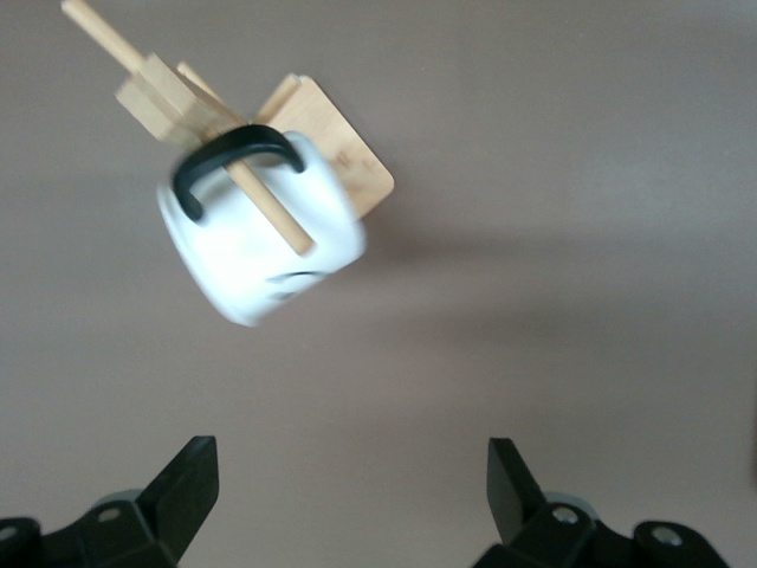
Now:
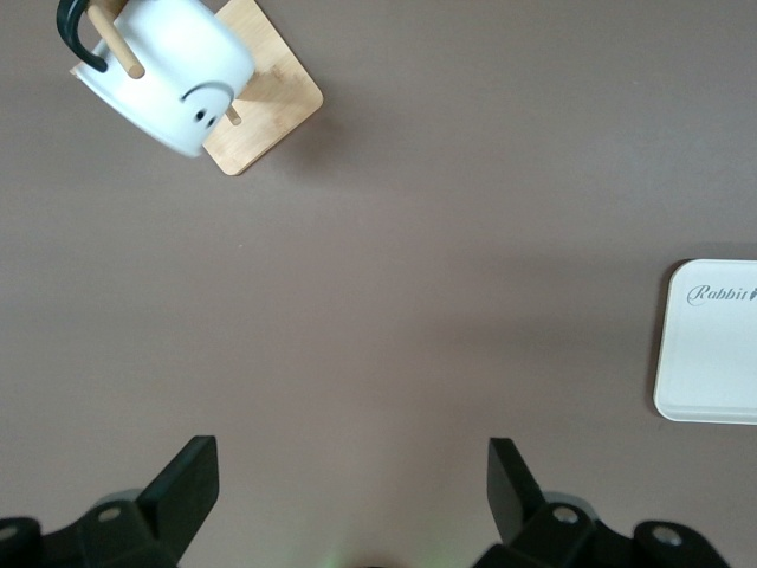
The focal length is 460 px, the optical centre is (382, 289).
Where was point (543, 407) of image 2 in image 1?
[643, 497]
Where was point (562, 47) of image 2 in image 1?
[647, 120]
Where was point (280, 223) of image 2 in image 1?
[350, 318]
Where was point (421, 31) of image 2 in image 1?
[498, 108]
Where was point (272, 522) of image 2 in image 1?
out of view
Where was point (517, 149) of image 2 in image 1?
[605, 227]
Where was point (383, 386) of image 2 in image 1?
[469, 486]
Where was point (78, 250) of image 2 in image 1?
[120, 360]
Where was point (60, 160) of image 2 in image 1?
[99, 263]
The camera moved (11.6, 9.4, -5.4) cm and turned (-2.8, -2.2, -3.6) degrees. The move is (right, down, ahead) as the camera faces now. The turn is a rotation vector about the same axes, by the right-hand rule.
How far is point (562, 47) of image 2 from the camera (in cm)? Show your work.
Match in image 1: (647, 120)
Lens distortion: small
Corrected for the turn = (647, 120) rotated by (2.8, 2.2, 3.6) degrees = (688, 108)
Shift in x = 688 - 562 = 126 px
Pixels from centre = 688 - 382 = 306 px
Depth = (focal length * move right - pixels from centre * move ahead) / shift = (460 * 11.6 - 306 * (-5.4)) / 126 = (5336 - (-1652.4)) / 126 = 6988.4 / 126 = 55.5 cm
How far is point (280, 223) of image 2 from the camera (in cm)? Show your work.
Match in image 1: (350, 318)
Lens distortion: small
Corrected for the turn = (350, 318) rotated by (2.8, 2.2, 3.6) degrees = (367, 294)
Shift in x = 367 - 280 = 87 px
Pixels from centre = 367 - 382 = -15 px
Depth = (focal length * move right - pixels from centre * move ahead) / shift = (460 * 11.6 - (-15) * (-5.4)) / 87 = (5336 - 81) / 87 = 5255 / 87 = 60.4 cm
